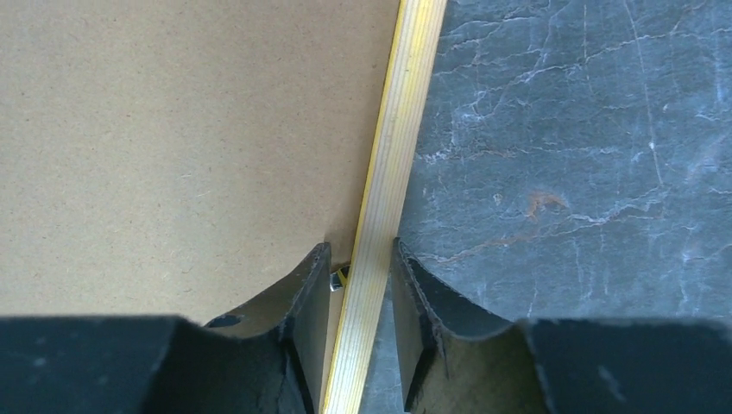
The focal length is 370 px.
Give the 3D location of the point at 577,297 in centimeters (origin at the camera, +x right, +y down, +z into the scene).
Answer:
(10.2, 4.3, 17.8)

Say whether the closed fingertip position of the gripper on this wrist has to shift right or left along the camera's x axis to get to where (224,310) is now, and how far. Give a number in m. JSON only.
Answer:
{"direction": "left", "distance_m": 0.061}

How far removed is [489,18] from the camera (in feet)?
0.48

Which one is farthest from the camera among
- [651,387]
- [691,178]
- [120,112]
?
[691,178]

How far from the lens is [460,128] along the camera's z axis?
6.16 inches

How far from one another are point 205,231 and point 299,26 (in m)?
0.09

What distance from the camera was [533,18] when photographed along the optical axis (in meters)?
0.15

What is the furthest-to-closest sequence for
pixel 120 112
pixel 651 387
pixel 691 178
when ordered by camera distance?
pixel 691 178 > pixel 120 112 > pixel 651 387

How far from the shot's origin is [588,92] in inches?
6.17

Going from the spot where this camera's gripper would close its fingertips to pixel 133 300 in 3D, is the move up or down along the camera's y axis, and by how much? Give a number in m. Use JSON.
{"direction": "down", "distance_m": 0.023}

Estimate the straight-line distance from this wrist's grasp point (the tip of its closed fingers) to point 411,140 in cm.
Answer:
4.9

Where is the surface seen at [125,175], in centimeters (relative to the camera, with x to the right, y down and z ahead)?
(-9.6, -1.3, 14.9)

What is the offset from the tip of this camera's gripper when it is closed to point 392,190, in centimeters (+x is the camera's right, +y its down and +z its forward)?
(1.3, -2.4, 0.5)

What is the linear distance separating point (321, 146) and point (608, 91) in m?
0.12

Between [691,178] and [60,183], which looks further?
[691,178]

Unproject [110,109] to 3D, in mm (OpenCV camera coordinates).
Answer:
(-98, -39, 143)

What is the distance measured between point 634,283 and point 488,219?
8.3cm

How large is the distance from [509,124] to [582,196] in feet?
0.16

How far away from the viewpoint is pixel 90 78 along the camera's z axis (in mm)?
140

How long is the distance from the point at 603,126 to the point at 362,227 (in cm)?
11.3

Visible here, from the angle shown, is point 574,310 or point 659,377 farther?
point 574,310

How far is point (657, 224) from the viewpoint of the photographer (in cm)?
17.3

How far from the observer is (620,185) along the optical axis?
0.17 m

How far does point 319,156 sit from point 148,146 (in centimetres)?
6.8

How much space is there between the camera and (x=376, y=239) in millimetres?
158

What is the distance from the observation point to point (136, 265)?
158 millimetres

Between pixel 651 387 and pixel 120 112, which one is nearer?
pixel 651 387
